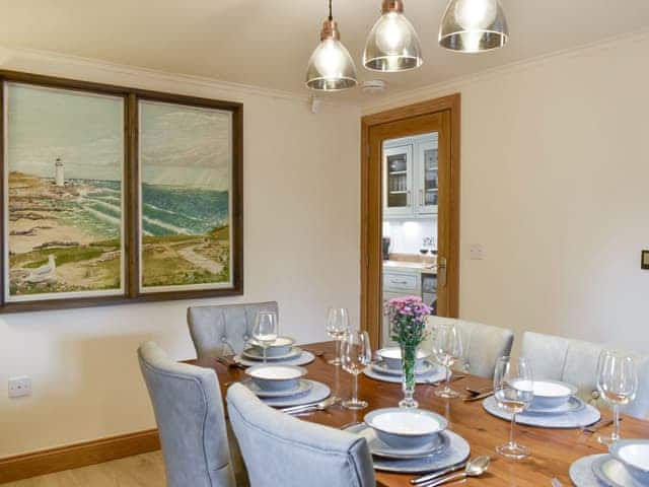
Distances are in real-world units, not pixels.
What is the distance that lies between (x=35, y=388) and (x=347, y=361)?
2.15 meters

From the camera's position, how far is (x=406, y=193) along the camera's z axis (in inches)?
158

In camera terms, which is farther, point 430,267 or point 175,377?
point 430,267

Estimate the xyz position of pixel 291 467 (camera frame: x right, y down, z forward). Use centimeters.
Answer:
(-6, 42, 104)

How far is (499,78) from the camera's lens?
3.31 m

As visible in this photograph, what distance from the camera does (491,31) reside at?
65.2 inches

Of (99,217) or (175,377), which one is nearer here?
(175,377)

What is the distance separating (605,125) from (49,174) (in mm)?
2964

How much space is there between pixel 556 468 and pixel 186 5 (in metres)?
2.20

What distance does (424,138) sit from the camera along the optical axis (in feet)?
12.5

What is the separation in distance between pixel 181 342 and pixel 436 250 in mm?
1794

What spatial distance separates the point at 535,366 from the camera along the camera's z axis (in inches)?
83.0

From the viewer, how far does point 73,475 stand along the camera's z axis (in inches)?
121

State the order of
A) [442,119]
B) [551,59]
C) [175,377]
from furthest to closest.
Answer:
[442,119] → [551,59] → [175,377]

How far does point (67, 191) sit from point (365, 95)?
2.09 meters

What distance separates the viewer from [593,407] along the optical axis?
1.69 metres

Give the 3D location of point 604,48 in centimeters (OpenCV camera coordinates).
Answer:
(142, -99, 281)

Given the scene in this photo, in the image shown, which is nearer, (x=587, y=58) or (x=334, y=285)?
(x=587, y=58)

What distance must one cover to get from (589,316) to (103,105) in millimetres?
2925

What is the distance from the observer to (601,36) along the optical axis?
2.74 m

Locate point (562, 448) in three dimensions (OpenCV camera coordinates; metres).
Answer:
(0.59, 0.51, 1.39)

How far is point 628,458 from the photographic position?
1212 mm

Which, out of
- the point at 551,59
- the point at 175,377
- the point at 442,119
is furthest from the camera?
the point at 442,119
